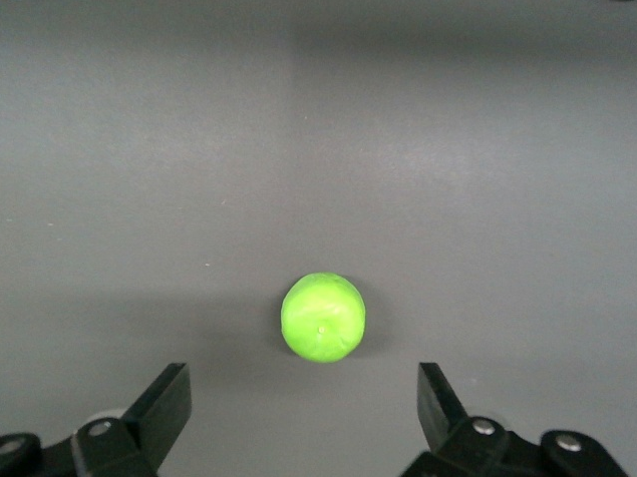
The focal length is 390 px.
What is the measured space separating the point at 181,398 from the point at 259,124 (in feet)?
0.94

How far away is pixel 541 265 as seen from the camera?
37.6 centimetres

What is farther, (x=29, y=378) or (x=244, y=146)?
(x=29, y=378)

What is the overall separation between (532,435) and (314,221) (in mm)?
311

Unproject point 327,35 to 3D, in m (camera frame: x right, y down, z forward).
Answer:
(0.009, -0.192, 0.365)

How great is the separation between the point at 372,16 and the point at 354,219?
19.2 centimetres

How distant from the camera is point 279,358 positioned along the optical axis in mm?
391

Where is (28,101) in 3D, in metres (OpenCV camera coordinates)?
(-0.284, -0.134, 0.379)

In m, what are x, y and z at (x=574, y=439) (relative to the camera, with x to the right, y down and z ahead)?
(0.064, 0.050, 0.095)

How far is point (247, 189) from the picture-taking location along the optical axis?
0.38 metres

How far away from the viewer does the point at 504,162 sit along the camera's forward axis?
0.37 m

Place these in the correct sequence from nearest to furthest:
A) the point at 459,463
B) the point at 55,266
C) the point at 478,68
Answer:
the point at 459,463 < the point at 478,68 < the point at 55,266

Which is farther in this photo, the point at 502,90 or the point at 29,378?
the point at 29,378

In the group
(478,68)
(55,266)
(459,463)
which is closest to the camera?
(459,463)

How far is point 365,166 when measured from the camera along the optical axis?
37.4cm

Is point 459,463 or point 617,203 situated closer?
point 459,463

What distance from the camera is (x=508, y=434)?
0.333ft

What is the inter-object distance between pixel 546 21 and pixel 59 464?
46.3cm

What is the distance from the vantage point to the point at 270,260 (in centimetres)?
38.3

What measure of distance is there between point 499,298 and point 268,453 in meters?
0.28

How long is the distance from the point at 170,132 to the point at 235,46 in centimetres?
10.3

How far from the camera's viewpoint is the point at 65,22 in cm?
37.2

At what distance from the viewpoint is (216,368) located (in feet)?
1.29
